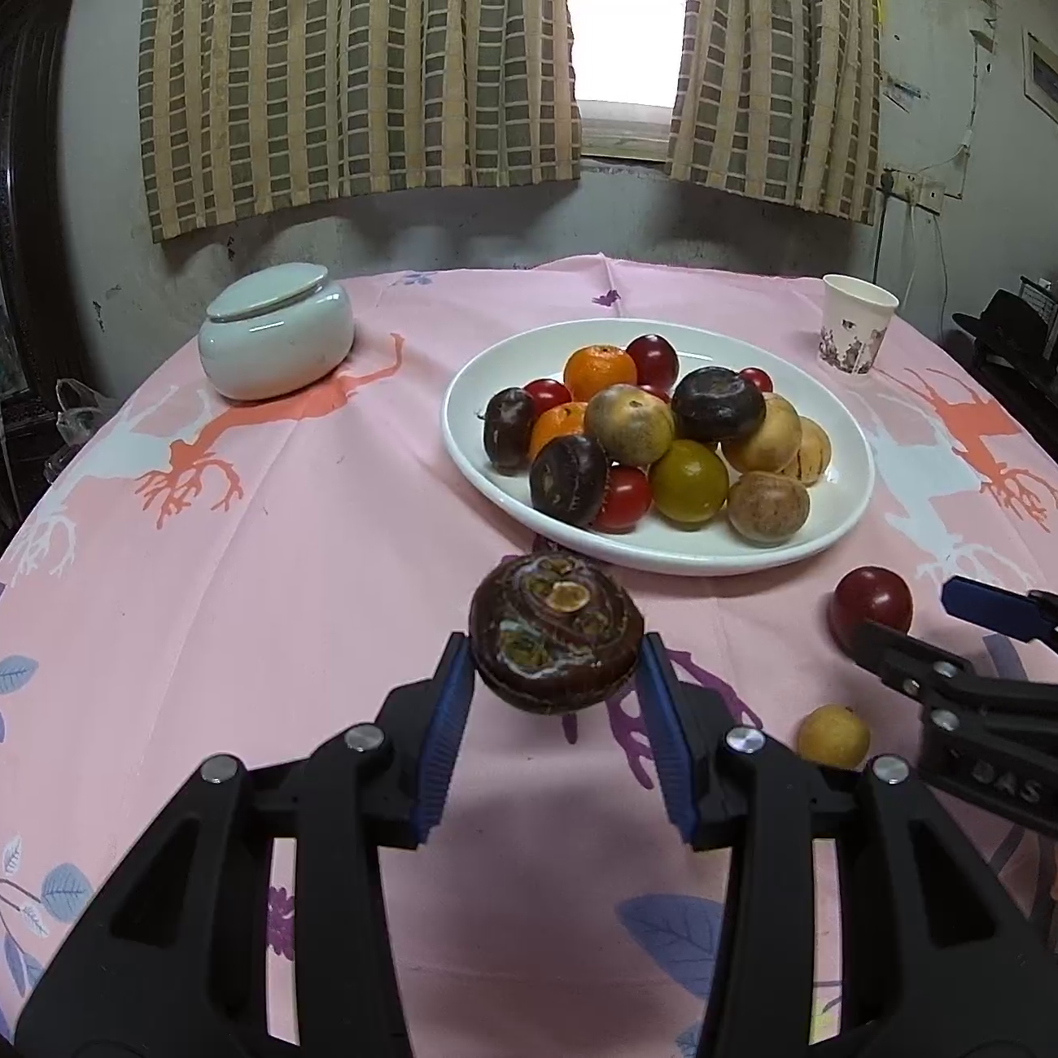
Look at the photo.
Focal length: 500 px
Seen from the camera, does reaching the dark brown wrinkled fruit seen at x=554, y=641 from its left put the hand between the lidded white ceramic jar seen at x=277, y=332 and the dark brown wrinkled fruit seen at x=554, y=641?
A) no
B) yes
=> B)
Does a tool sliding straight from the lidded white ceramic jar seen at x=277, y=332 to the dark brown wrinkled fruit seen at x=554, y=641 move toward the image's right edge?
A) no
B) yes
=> B)
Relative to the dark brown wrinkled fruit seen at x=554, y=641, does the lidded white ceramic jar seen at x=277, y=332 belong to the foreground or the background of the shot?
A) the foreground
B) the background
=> B)
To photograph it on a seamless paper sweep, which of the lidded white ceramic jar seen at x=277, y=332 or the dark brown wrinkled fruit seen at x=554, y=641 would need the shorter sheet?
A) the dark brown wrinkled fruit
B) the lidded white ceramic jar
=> A)
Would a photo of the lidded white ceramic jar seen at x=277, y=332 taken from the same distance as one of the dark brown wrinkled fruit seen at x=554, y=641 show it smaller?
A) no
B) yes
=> A)
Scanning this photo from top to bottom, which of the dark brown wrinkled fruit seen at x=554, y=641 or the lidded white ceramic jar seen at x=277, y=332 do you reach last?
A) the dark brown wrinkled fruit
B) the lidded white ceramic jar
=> A)
